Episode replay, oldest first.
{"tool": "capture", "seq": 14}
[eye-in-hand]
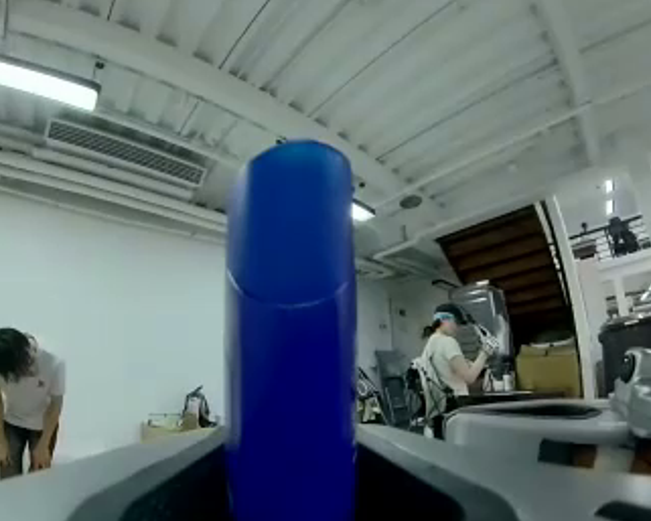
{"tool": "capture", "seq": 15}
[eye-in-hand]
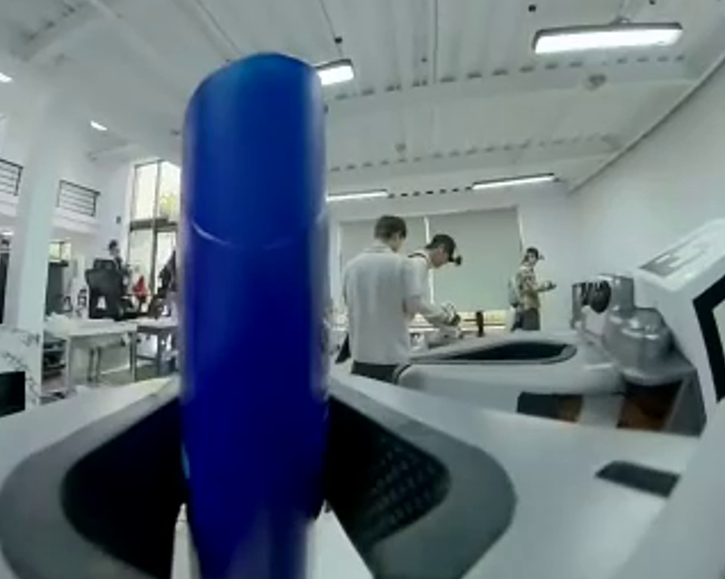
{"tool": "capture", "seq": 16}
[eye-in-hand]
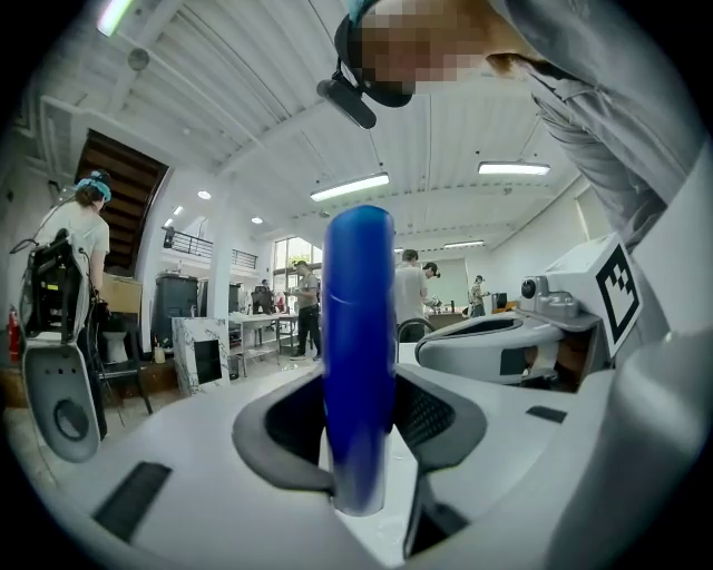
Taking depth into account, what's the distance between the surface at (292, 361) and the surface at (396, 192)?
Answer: 3.4m.
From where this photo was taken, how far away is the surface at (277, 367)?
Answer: 2.2m.
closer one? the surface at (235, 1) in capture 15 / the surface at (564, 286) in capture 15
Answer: The surface at (235, 1) in capture 15.
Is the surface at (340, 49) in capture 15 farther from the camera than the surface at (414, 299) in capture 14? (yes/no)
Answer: No.
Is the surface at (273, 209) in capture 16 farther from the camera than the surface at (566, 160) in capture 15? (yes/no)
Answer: No.
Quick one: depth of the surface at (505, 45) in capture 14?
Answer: 1.6m.
